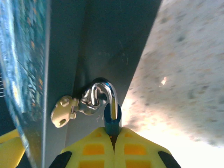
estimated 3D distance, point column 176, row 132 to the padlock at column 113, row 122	5.1 cm
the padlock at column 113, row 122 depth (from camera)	8.1 cm
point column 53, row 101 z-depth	7.5 cm
